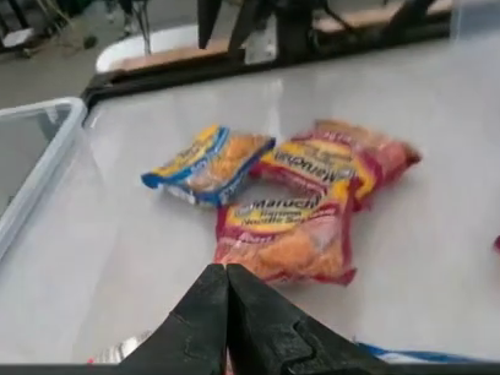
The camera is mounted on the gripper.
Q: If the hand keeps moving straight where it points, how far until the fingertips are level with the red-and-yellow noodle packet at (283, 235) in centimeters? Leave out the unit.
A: 19.4
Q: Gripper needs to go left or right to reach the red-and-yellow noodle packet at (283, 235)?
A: right
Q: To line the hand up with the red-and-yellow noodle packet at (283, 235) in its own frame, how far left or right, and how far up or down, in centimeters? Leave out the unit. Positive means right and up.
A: 5.9, -6.7
